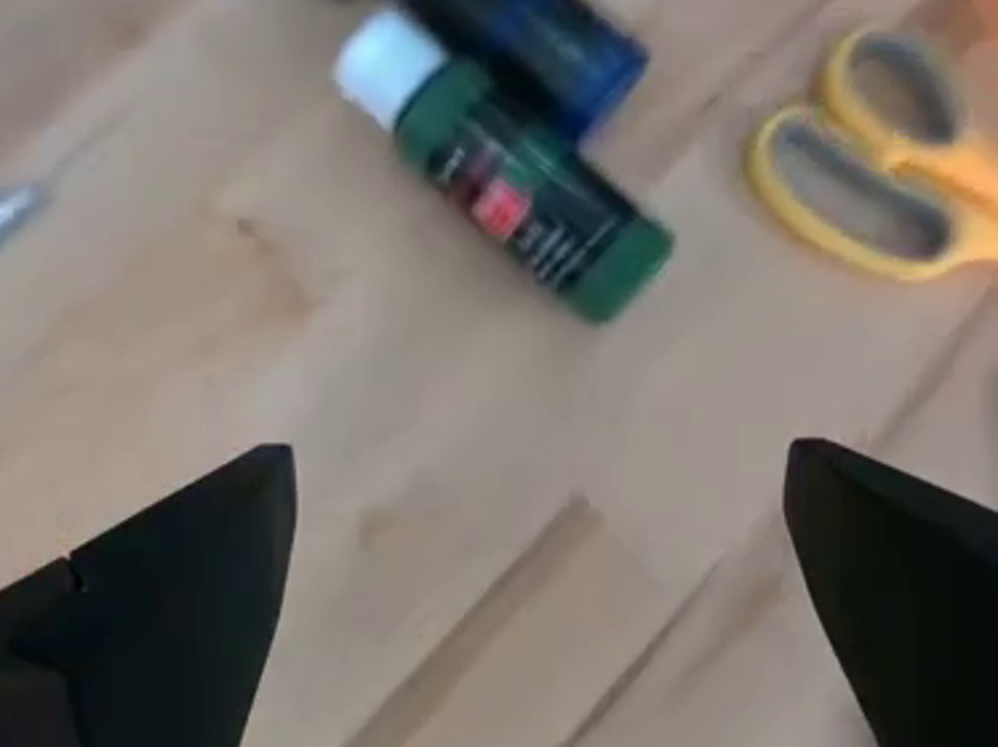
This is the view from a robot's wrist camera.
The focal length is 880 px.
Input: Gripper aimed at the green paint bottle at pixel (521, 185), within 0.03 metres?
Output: yes
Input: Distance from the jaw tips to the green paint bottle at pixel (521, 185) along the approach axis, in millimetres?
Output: around 125 millimetres
